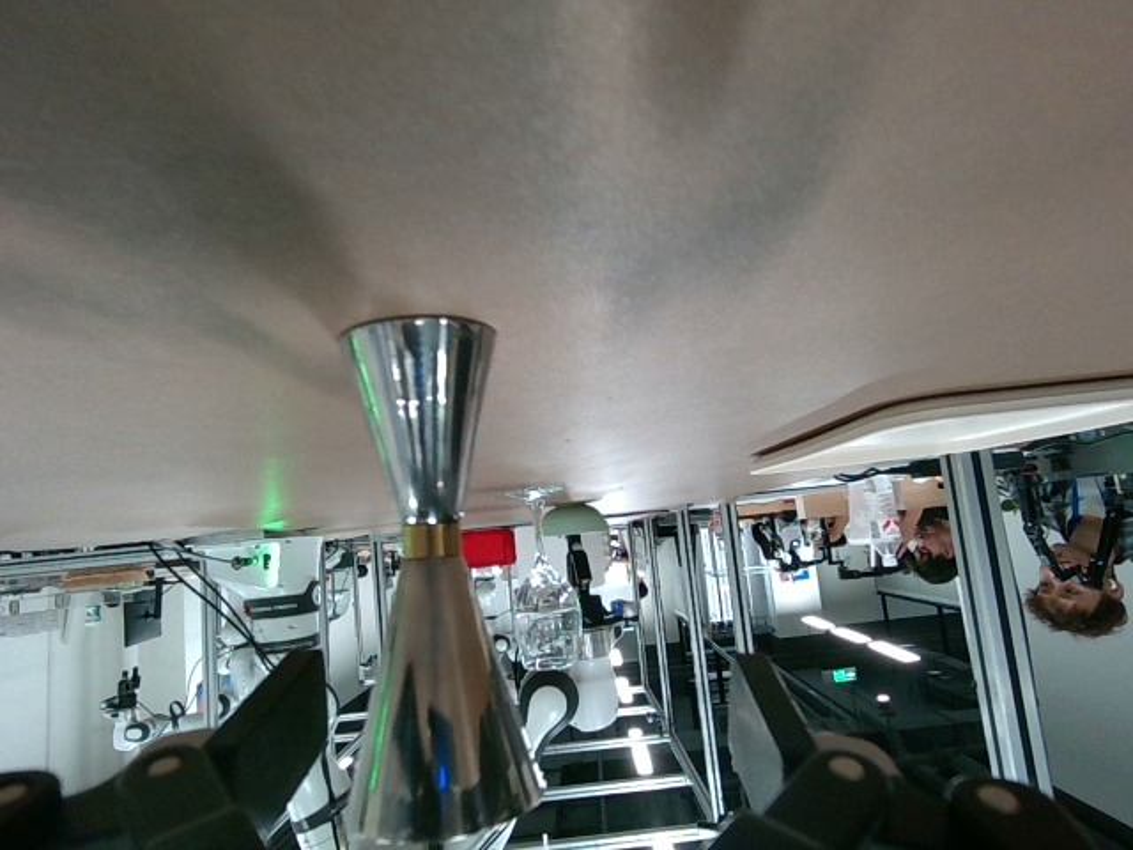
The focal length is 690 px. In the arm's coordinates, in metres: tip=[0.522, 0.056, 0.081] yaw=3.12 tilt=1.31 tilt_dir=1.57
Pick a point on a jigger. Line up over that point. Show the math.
Jigger: pixel (434, 673)
Spot straight below the gripper: (529, 692)
Gap right in the picture ≈ -0.019 m
Gap up in the picture ≈ 0.013 m
Picture right, in the arm's axes = (cos(yaw), sin(yaw)) = (cos(3.12), sin(3.12)) = (-1.000, 0.022)
Picture up, in the arm's axes = (-sin(yaw), cos(yaw)) = (-0.022, -1.000)
Move = gap right × picture right + gap up × picture up = -0.019 × (-1.000, 0.022) + 0.013 × (-0.022, -1.000) = (0.019, -0.013) m
New position = tip + move = (0.522, 0.056) + (0.019, -0.013) = (0.541, 0.043) m
Length of the move = √(0.019² + (-0.013)²) = 0.023 m
Lined up already (within 0.02 m)? 0.023 ≥ 0.02, so no
